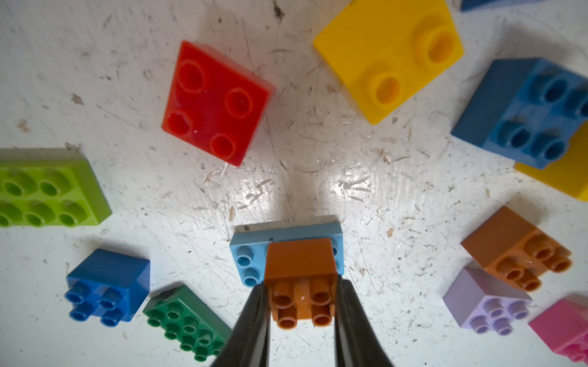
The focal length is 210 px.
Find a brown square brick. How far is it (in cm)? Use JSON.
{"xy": [299, 258], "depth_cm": 9.4}
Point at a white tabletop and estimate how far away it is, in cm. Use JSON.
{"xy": [318, 177], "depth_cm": 11.2}
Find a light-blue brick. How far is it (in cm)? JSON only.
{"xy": [246, 254], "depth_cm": 11.2}
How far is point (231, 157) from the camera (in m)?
0.082
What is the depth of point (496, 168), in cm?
11.3
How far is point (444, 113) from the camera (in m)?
0.100
